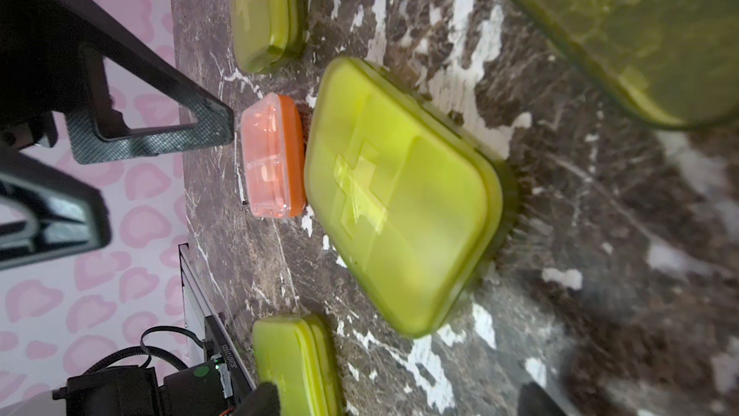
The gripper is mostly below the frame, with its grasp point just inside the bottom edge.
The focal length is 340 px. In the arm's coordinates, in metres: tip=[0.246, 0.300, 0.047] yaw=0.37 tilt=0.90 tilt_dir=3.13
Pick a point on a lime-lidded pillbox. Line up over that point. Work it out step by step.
Lime-lidded pillbox: at (406, 193)
Where the gripper would land: (483, 347)
Offset right in the picture ≈ -0.018 m
Offset up in the picture ≈ 0.052 m
Picture right, in the arm's axes = (cos(yaw), sin(yaw)) = (cos(0.37), sin(0.37)) = (0.932, 0.362)
Picture up, in the arm's axes = (-sin(yaw), cos(yaw)) = (-0.362, 0.932)
Move = offset right × picture right + offset up × picture up = -0.018 × (0.932, 0.362) + 0.052 × (-0.362, 0.932) = (-0.036, 0.042) m
Target = tip + move = (0.246, 0.300) + (-0.036, 0.042) = (0.210, 0.342) m
Length of the move = √((-0.036)² + 0.042²) = 0.055 m
Lined up before the move (within 0.02 m)? 0.055 ≥ 0.02, so no
